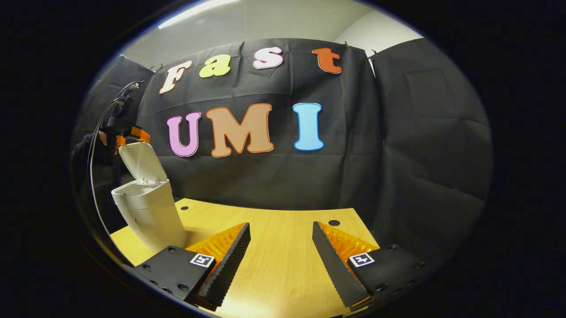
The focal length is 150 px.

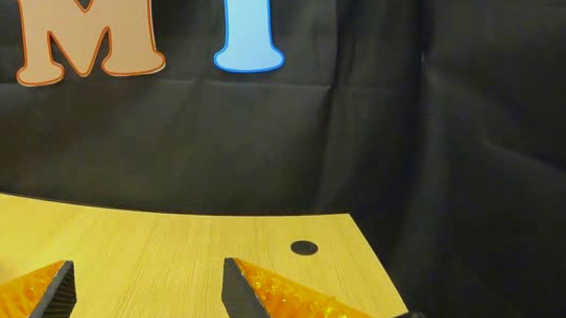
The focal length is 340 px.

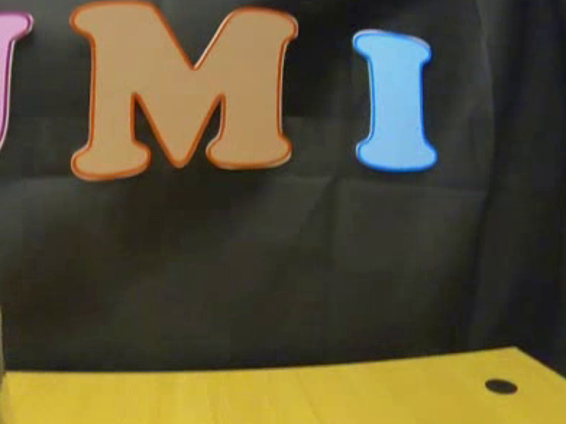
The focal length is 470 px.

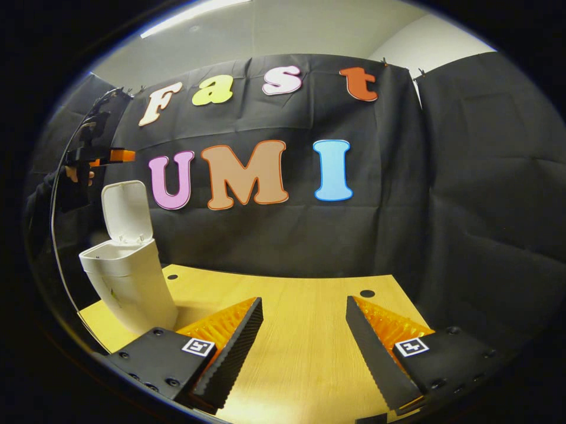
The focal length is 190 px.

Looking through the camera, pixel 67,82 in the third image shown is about 59.0 cm away.
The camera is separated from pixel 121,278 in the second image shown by 46.8 cm.
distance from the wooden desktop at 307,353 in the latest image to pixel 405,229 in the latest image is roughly 67.4 cm
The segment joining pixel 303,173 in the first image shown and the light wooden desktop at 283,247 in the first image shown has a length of 43.0 cm.
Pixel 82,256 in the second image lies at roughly 49.3 cm from the camera.
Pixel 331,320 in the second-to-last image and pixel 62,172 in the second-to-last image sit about 50.4 cm from each other.
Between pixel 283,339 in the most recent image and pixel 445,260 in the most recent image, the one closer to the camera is pixel 283,339 in the most recent image.
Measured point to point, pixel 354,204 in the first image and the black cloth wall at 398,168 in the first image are 35.0 cm apart.
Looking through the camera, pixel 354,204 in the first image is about 75.7 cm away.
